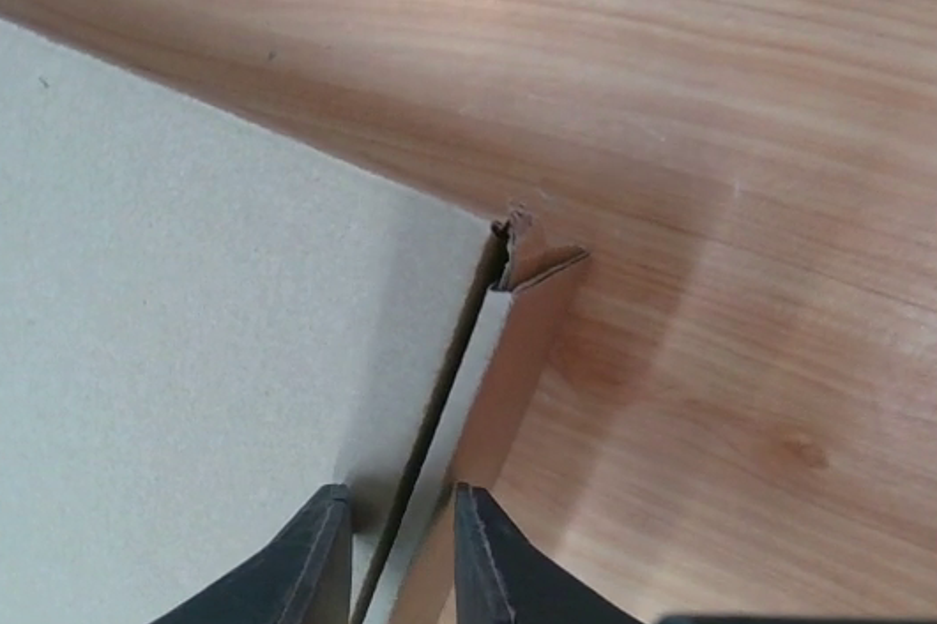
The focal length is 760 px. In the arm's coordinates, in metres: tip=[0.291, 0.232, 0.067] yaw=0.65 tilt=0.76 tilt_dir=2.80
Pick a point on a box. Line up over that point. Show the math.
Box: at (96, 320)
Spot straight below the gripper: (374, 504)
Offset right in the image ≈ -0.071 m
Offset up in the image ≈ 0.032 m
Image right, in the arm's axes = (cos(yaw), sin(yaw)) = (cos(0.65), sin(0.65)) = (0.796, 0.605)
Image up, in the arm's axes = (-sin(yaw), cos(yaw)) = (-0.605, 0.796)
Move = offset right * image right + offset up * image up = -0.071 * (0.796, 0.605) + 0.032 * (-0.605, 0.796) = (-0.076, -0.017) m
New position = tip + move = (0.291, 0.232) + (-0.076, -0.017) = (0.215, 0.215) m
Distance to move = sqrt((-0.076)^2 + (-0.017)^2) = 0.078 m
Already lined up (within 0.02 m)? 0.078 >= 0.02, so no
